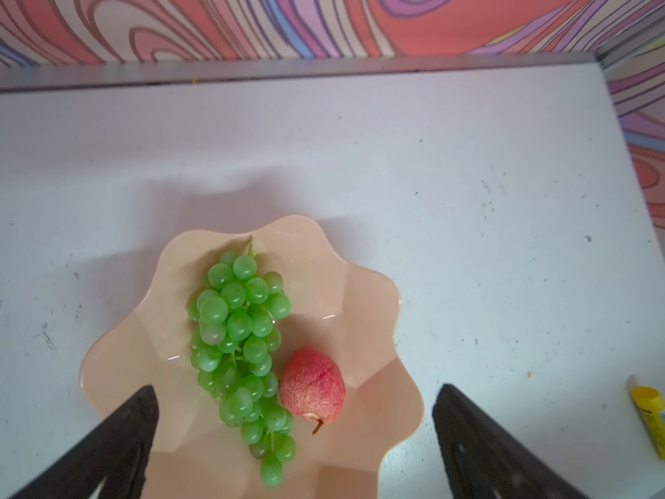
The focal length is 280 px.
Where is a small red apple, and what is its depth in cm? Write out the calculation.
Location: (312, 383)
Edges: (291, 411), (335, 363)
Apparent span = sqrt((335 - 291)**2 + (411 - 363)**2) = 65 px
Real span ~ 5.0 cm
Distance from the camera = focal length * real span / apparent span = 280 * 5.0 / 65 = 21.5 cm
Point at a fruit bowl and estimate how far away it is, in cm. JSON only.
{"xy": [346, 298], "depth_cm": 26.2}
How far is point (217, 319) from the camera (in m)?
0.190
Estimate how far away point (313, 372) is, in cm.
22.7
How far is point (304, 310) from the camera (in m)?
0.275
